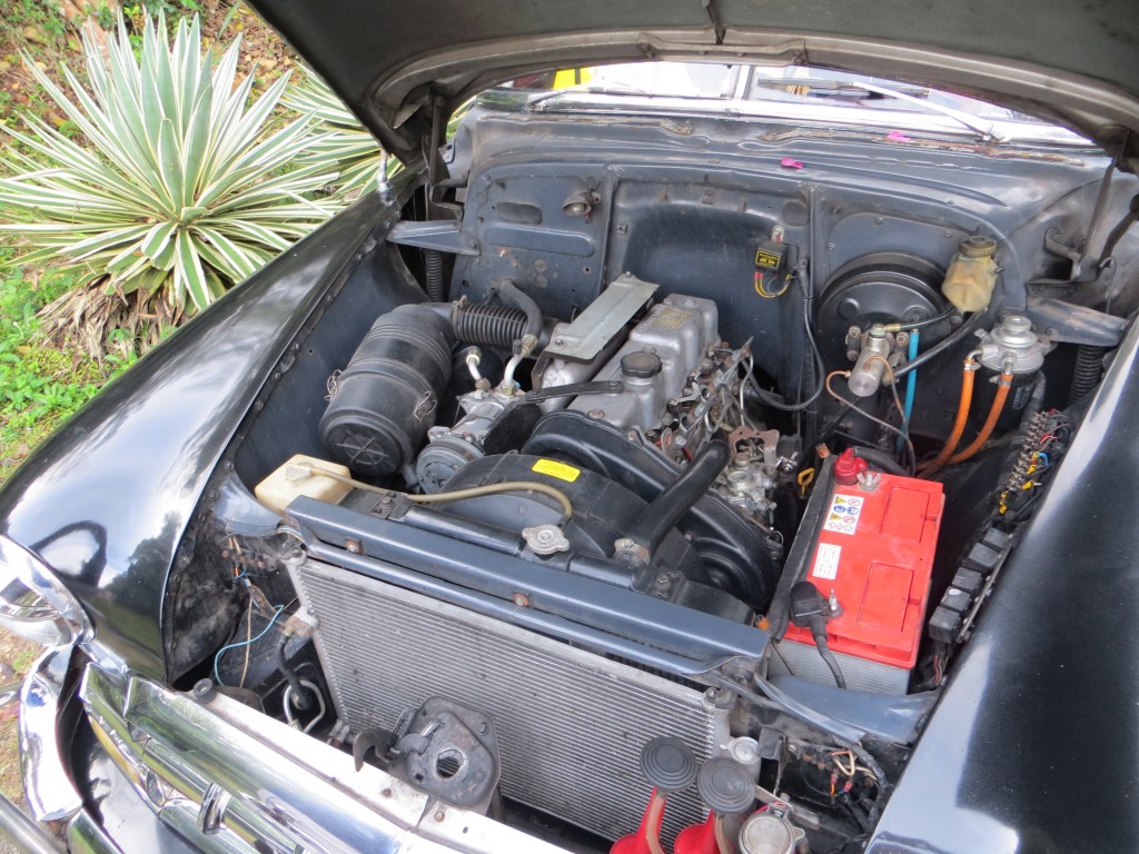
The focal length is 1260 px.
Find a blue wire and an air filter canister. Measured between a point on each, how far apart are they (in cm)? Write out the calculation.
Blue wire: pixel (910, 386), depth ≈ 189.6 cm
Air filter canister: pixel (388, 390), depth ≈ 187.2 cm
Gap across the image ≈ 78.5 cm
Depth gap = 189.6 - 187.2 = 2.4 cm
Straight-line distance = √(gap across the image² + depth gap²) = √(78.5² + 2.4²) = 78.5 cm
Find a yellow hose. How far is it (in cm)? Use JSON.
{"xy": [457, 492], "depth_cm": 159.7}
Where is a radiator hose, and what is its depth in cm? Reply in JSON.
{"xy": [673, 504], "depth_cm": 156.2}
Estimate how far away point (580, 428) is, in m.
1.690
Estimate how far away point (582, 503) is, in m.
1.562
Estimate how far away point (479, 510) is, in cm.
159.2
